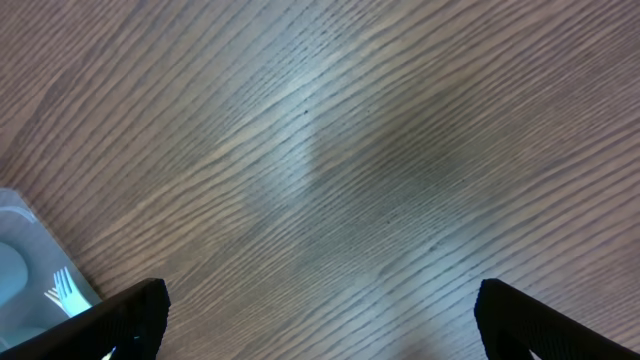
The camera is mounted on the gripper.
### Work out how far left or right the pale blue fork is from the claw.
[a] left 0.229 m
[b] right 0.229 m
a

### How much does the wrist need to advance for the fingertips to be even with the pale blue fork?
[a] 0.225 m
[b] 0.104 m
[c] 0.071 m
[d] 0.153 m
d

